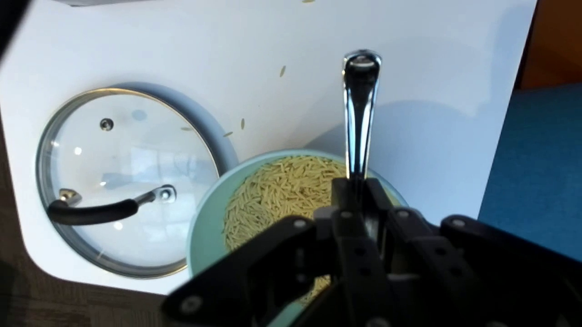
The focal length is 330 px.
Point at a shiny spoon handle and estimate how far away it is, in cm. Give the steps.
Pixel: (362, 60)
Edge pixels: (349, 179), (363, 49)
Apparent size = √((363 − 349)² + (179 − 49)²) = 131 px
Real size ≈ 6.2 cm
Depth = focal length × real size / apparent size = 330 × 6.2 / 131 = 15.6 cm
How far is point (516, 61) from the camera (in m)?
0.23
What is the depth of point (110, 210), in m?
0.23
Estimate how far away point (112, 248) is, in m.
0.31
